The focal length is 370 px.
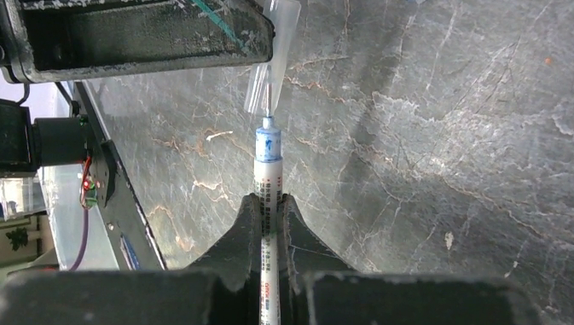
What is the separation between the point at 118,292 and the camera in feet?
0.109

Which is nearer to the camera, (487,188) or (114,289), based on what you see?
(114,289)

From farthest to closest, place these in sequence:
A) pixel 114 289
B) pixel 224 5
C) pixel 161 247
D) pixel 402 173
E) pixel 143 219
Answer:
pixel 143 219 → pixel 161 247 → pixel 402 173 → pixel 224 5 → pixel 114 289

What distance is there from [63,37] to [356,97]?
0.361 ft

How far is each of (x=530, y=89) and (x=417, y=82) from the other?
0.115 feet

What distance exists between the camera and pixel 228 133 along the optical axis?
0.752ft

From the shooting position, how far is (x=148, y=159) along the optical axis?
1.120ft

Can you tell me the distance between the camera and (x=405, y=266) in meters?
0.141

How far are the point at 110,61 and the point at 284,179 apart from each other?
9.9 centimetres

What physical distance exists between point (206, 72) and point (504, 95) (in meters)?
0.183

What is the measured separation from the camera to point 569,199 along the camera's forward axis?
100 millimetres

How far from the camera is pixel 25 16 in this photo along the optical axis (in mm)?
112

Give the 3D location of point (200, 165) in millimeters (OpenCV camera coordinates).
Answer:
(-62, 2, 262)

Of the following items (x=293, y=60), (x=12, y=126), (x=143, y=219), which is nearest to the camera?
(x=293, y=60)

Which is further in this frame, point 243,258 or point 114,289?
point 243,258

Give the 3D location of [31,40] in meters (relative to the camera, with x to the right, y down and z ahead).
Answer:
(-0.082, -0.039, 0.114)

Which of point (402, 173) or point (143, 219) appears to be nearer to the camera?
point (402, 173)

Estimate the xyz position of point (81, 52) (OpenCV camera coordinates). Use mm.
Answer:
(-72, -39, 126)

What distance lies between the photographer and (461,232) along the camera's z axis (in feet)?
0.404

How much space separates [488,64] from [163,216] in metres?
0.285

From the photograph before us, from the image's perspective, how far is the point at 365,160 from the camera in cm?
15.1

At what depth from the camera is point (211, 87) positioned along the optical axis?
240mm
